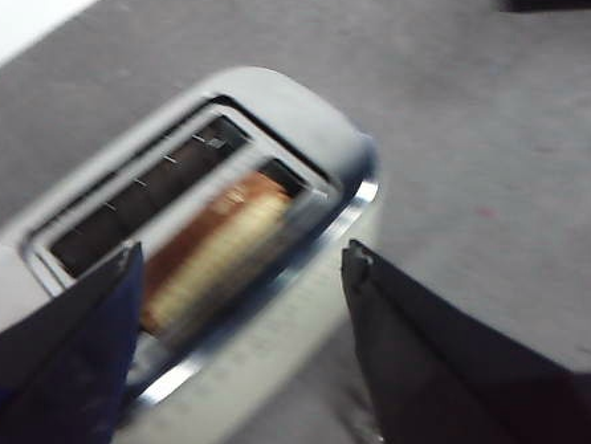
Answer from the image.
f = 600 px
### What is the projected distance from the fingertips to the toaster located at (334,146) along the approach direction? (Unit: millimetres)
244 mm

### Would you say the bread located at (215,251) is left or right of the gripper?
left

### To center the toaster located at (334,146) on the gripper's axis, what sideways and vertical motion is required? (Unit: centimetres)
right: 5.8 cm and down: 6.7 cm

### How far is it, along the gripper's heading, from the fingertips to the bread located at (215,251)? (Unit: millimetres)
175 mm

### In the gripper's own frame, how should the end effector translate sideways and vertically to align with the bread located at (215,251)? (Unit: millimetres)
left: 16 mm and down: 102 mm

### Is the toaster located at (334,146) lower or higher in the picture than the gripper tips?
higher

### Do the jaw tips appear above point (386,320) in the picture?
yes

